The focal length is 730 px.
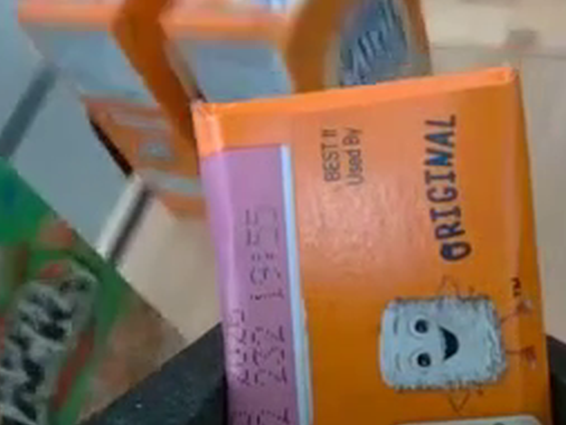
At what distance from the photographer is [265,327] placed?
8.5cm

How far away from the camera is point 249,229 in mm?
87

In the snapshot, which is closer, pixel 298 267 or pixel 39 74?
pixel 298 267

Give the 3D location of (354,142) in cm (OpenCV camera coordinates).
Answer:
(0.9, -0.8, 8.6)

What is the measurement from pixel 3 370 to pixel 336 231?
154mm

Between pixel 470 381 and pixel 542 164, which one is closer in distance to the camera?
pixel 470 381

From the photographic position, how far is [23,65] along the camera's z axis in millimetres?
1954

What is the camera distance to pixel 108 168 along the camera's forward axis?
1.654 meters

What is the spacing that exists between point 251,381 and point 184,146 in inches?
7.48

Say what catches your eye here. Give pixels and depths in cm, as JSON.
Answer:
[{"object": "orange cereal box", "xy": [372, 376], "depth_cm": 8.2}]

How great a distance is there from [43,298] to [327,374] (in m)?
0.155

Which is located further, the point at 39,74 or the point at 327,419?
the point at 39,74

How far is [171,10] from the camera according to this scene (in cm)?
20.8

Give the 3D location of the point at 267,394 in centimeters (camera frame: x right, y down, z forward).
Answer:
(-0.2, 2.1, 8.4)

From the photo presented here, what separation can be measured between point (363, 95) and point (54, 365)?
6.70 inches

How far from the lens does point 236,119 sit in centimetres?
8.8

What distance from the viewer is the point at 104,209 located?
5.237ft

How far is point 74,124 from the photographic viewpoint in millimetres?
1776
